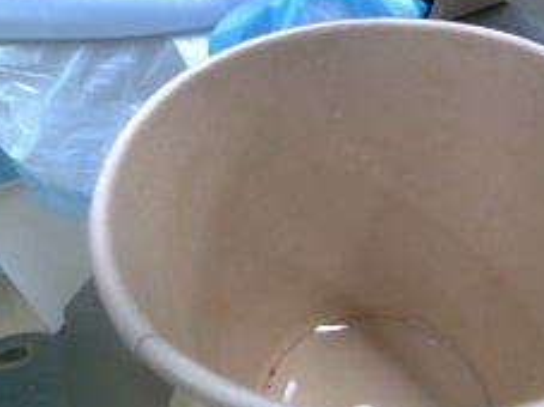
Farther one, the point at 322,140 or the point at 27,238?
point at 27,238
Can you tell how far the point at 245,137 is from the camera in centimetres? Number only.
9.7
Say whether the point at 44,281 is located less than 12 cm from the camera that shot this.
No
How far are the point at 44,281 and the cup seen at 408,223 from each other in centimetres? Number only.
23.3
